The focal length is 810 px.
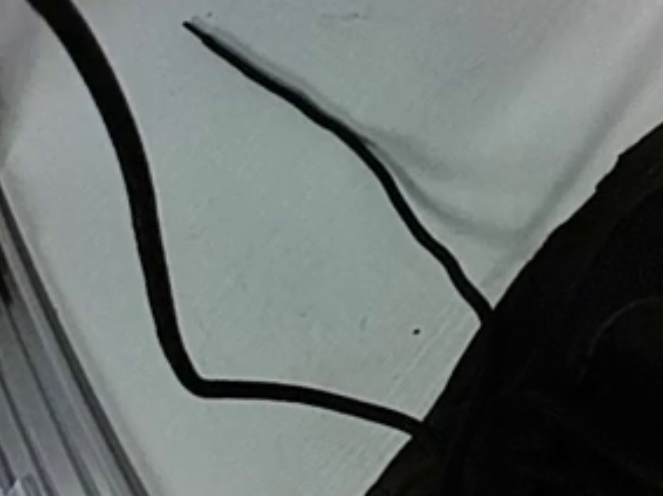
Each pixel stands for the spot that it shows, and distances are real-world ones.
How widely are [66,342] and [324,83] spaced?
19.2 centimetres

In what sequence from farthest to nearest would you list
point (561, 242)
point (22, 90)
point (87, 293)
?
point (22, 90)
point (87, 293)
point (561, 242)

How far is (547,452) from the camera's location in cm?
15.4

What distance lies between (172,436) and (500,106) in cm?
19.3

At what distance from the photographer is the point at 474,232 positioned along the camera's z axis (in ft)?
0.837

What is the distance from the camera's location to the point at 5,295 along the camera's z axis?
420mm

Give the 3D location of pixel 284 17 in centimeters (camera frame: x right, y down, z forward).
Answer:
(-2.0, -9.4, 32.1)

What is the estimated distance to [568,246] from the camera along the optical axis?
179 mm

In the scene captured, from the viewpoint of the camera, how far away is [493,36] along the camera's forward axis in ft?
0.848

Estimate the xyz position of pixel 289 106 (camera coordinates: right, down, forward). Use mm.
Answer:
(-17, -55, 313)

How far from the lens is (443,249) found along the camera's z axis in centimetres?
26.1

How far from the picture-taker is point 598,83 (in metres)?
0.233

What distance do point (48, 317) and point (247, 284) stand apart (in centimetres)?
14.5

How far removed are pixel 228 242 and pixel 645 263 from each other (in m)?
0.201

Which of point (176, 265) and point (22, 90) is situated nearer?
point (176, 265)

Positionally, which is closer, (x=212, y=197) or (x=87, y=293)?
(x=212, y=197)

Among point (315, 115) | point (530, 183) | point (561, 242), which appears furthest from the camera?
point (315, 115)

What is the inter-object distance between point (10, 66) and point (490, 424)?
0.411 m

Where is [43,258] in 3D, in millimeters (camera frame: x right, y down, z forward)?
(-155, 6, 416)

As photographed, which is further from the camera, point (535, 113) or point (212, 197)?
point (212, 197)

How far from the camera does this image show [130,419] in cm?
35.4

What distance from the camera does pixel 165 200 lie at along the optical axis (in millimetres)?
357
